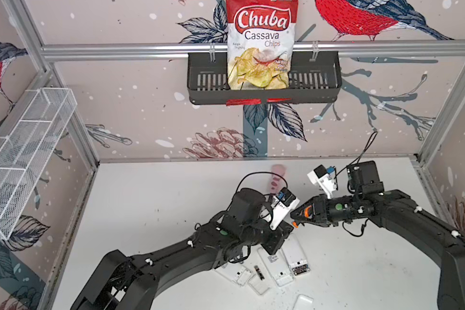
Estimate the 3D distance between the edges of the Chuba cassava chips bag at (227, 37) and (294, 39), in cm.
16.9
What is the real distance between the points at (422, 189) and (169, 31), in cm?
93.6
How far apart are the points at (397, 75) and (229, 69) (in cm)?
51.8
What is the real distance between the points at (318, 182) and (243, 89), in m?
0.304
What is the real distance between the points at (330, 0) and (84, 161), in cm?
94.5
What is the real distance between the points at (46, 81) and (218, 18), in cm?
50.1
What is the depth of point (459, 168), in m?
1.096
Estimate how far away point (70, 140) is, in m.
1.154
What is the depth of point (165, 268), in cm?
52.6
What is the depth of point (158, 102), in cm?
110.4
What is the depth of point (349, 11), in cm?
90.8
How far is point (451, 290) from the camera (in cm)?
50.5
